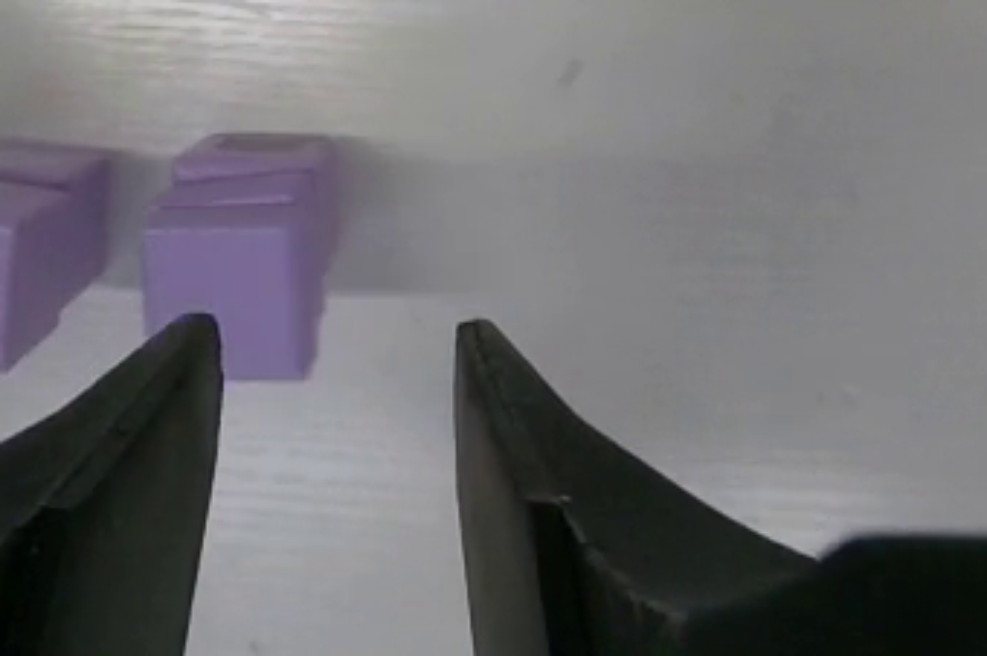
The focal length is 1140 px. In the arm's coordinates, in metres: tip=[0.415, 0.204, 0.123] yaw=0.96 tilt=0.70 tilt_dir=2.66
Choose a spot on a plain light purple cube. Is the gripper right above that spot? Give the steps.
Plain light purple cube: at (239, 262)
Spot straight below the gripper: (406, 194)
Gap right in the image ≈ -0.024 m
Gap up in the image ≈ -0.002 m
Image right, in the arm's axes = (cos(yaw), sin(yaw)) = (cos(0.96), sin(0.96)) = (0.574, 0.819)
Image up, in the arm's axes = (-sin(yaw), cos(yaw)) = (-0.819, 0.574)
Move = gap right × image right + gap up × image up = -0.024 × (0.574, 0.819) + (-0.002) × (-0.819, 0.574) = (-0.012, -0.021) m
Goal = tip + move = (0.415, 0.204) + (-0.012, -0.021) = (0.403, 0.183) m
Distance to move = √((-0.012)² + (-0.021)²) = 0.024 m
Lined up (within 0.02 m)? 0.024 ≥ 0.02, so no
